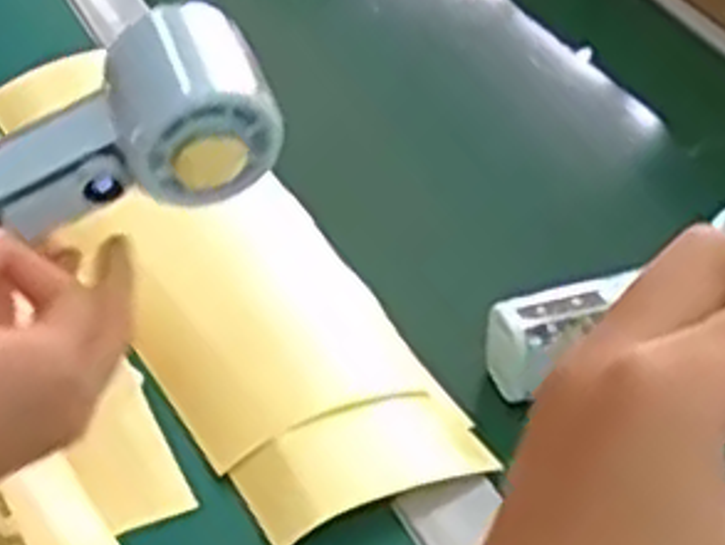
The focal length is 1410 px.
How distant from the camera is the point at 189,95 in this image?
501mm

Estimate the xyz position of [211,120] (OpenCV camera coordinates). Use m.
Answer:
(-0.055, -0.055, 0.510)

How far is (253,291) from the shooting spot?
62.2 cm

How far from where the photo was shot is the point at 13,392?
454 mm

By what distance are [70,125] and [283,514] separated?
6.48 inches

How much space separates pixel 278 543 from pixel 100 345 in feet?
0.33

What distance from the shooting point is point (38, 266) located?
19.59 inches

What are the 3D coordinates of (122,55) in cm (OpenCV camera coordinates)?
(-9.1, -8.2, 52.8)

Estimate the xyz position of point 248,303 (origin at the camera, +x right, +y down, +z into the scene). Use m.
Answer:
(-0.050, 0.014, 0.623)

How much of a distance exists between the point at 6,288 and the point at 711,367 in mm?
301

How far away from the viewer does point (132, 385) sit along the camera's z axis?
0.57m

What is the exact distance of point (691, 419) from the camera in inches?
10.78

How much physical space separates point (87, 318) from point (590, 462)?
25.0 centimetres

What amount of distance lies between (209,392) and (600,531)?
0.36 meters

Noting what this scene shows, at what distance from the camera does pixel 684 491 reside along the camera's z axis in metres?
0.27

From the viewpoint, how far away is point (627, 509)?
0.27 metres

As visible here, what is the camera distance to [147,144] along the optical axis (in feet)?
1.67
